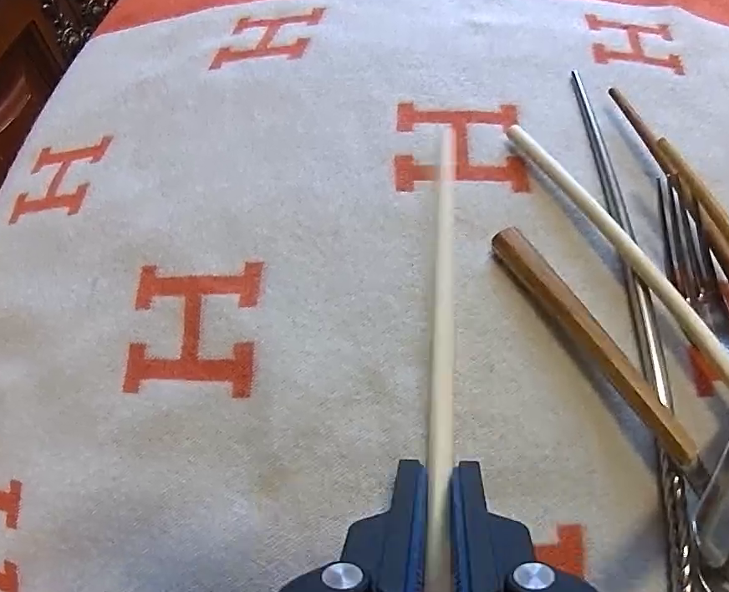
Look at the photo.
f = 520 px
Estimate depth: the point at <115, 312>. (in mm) 161 mm
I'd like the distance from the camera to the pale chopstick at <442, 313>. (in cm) 14.6 cm
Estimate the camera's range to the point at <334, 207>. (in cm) 16.8 cm
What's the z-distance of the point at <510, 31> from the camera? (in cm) 20.7 cm
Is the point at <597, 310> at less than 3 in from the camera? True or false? False
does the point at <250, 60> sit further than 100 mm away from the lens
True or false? True
